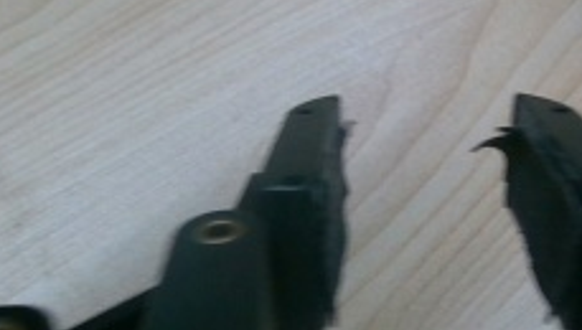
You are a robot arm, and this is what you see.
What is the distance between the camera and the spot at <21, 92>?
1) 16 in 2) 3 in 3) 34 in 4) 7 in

4

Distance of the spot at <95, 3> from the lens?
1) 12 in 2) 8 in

2

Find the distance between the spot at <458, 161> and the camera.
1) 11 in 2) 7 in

2

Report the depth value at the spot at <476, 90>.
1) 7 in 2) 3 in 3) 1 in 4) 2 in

1

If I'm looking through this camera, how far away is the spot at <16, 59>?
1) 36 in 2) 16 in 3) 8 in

3

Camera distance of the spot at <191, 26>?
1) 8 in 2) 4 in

1

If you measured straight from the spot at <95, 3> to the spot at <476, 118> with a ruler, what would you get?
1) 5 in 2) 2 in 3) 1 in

1

